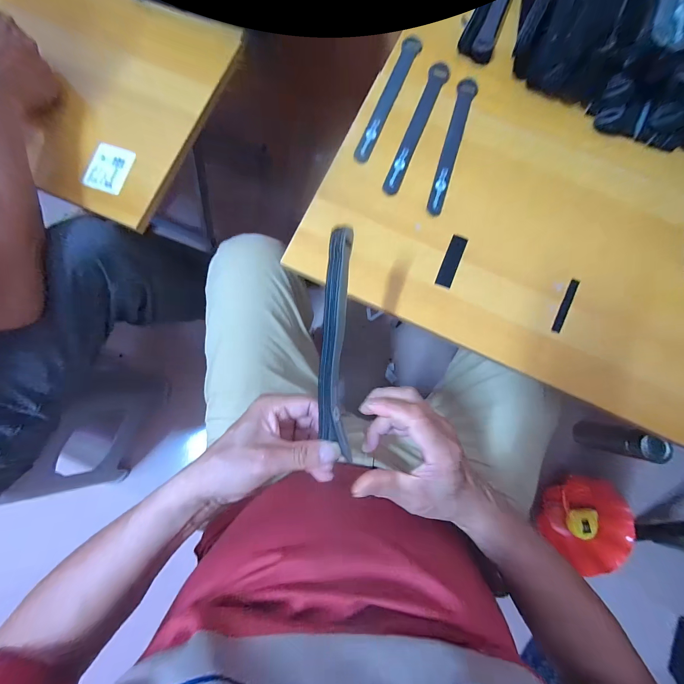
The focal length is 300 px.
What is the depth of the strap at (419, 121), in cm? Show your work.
Edge pixels: (443, 63), (385, 193)
Actual size ≈ 18.4 cm
Apparent size = √((443 - 385)² + (193 - 63)²) = 142 px
Distance from the camera = focal length · actual size / apparent size = 300 · 18.4 / 142 = 38.9 cm
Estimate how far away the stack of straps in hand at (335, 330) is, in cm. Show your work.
Edge pixels: (344, 226), (343, 457)
Actual size ≈ 19.5 cm
Apparent size = √((344 - 343)² + (457 - 226)²) = 231 px
Distance from the camera = focal length · actual size / apparent size = 300 · 19.5 / 231 = 25.3 cm
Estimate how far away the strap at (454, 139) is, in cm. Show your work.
Edge pixels: (469, 78), (434, 216)
Actual size ≈ 18.0 cm
Apparent size = √((469 - 434)² + (216 - 78)²) = 142 px
Distance from the camera = focal length · actual size / apparent size = 300 · 18.0 / 142 = 38.0 cm
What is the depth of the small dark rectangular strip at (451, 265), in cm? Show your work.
Edge pixels: (461, 236), (441, 287)
Actual size ≈ 6.6 cm
Apparent size = √((461 - 441)² + (287 - 236)²) = 55 px
Distance from the camera = focal length · actual size / apparent size = 300 · 6.6 / 55 = 36.0 cm
